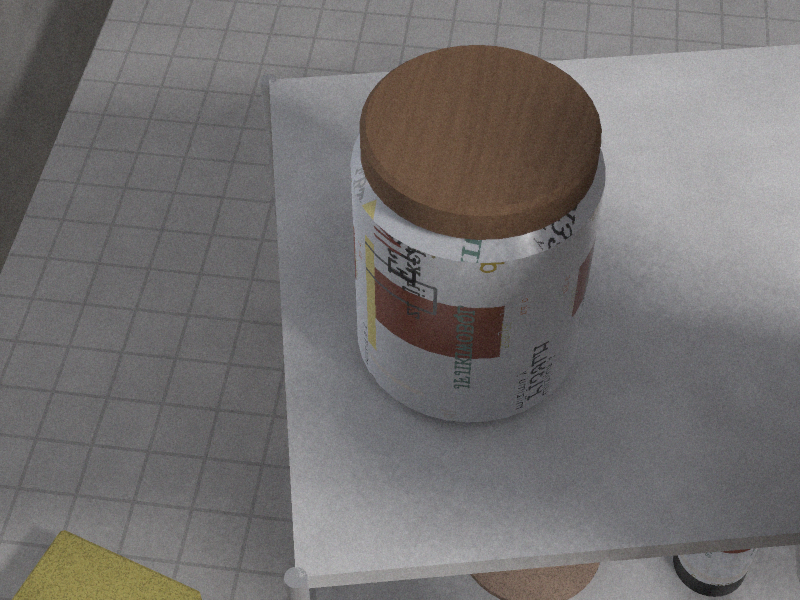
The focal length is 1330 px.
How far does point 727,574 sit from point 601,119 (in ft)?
1.027

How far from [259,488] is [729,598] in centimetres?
29.7

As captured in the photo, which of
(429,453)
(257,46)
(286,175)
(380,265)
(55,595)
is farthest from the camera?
(257,46)

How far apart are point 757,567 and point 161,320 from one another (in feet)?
1.412

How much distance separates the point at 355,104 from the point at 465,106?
177 millimetres

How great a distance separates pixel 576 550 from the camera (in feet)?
1.523

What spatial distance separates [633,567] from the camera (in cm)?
80.7

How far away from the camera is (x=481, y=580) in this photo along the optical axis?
797mm

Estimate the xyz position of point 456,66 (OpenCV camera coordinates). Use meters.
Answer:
(0.019, -0.078, 0.445)

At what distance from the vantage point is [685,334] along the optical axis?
52.3cm

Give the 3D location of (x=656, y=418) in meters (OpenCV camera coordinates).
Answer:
(0.096, 0.044, 0.498)

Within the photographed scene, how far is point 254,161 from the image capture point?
1.031m

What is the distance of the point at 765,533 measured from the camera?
18.44 inches

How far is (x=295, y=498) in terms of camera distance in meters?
0.477

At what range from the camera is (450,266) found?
0.422 m

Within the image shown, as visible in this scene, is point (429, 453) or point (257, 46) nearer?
point (429, 453)

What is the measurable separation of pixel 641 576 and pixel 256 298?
332 mm

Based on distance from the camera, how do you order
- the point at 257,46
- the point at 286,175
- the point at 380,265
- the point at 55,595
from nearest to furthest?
the point at 380,265, the point at 286,175, the point at 55,595, the point at 257,46

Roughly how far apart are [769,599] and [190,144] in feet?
1.794

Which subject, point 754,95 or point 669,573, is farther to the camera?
point 669,573

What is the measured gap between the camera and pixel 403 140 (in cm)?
42.4

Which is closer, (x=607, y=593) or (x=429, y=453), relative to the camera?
(x=429, y=453)

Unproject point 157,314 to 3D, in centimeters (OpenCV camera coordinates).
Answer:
(-17.1, 1.0, 93.8)
